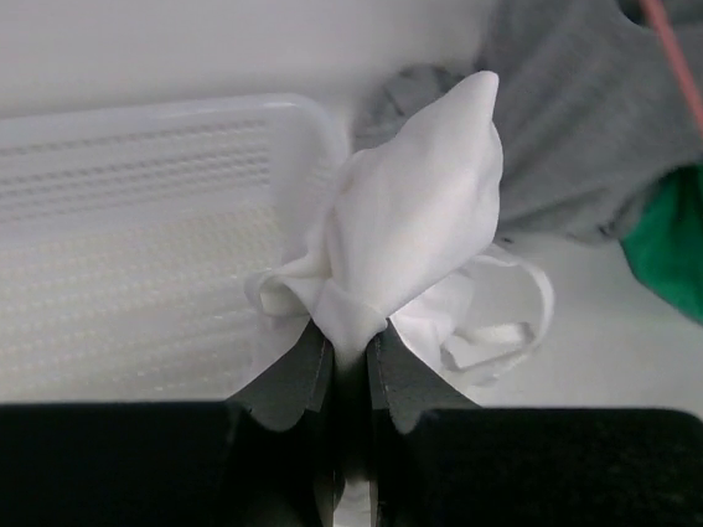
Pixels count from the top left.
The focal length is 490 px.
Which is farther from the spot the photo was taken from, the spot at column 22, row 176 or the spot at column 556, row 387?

The spot at column 556, row 387

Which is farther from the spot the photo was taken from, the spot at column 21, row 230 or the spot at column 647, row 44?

The spot at column 21, row 230

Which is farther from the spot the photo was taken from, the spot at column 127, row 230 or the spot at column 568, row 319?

The spot at column 568, row 319

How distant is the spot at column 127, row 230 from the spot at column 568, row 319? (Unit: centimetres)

41.8 centimetres

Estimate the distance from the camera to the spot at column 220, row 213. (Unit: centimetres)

43.2 centimetres

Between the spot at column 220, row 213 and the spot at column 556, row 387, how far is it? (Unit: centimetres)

34.8 centimetres

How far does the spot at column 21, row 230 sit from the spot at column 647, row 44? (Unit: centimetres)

46.7 centimetres

